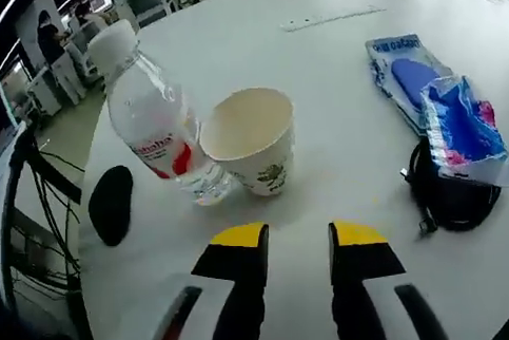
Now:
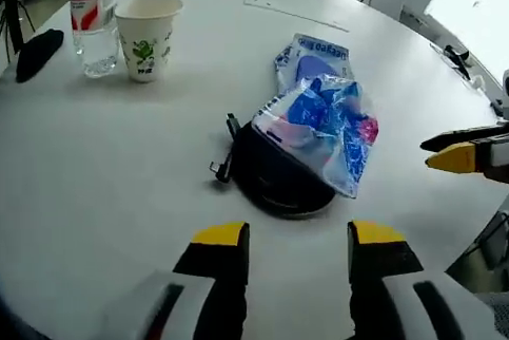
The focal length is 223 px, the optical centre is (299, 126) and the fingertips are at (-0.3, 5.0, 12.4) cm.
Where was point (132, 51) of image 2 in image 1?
[257, 180]
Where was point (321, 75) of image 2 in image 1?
[432, 82]
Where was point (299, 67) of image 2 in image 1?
[397, 77]
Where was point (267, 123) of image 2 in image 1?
[444, 164]
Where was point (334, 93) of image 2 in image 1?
[458, 96]
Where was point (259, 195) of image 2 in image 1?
[450, 222]
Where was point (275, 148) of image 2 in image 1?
[468, 183]
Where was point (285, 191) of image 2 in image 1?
[464, 208]
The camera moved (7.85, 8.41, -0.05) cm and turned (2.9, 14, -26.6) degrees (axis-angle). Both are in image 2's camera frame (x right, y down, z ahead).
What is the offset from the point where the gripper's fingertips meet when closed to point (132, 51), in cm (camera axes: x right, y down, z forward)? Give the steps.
Match in image 1: (257, 180)
Lens distortion: too large to triangulate
Depth ≈ 16.0 cm
Right of the camera ≈ -16.0 cm
Down from the camera ≈ -7.2 cm
Offset = (right, down, depth) - fingertips = (-16.0, -7.2, 16.0) - (-0.3, 5.0, 12.4) = (-15.7, -12.2, 3.6) cm
Between the fingers? no
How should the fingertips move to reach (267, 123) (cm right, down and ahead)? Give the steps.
Match in image 1: (444, 164)
Lens distortion: too large to triangulate
Depth ≈ 17.3 cm
Right of the camera = (x - centre x) · depth / focal length = (267 - 299) · 17.3 / 223 = -2.5 cm
Down from the camera = (y - centre y) · depth / focal length = (123 - 126) · 17.3 / 223 = -0.2 cm
Offset = (right, down, depth) - fingertips = (-2.5, -0.2, 17.3) - (-0.3, 5.0, 12.4) = (-2.2, -5.2, 4.9) cm
Between the fingers? no
